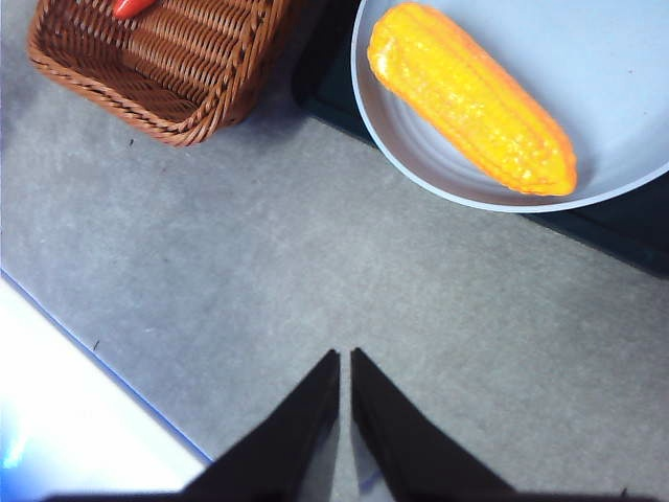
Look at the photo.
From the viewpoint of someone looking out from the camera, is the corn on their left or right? right
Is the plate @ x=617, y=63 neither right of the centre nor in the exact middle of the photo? no
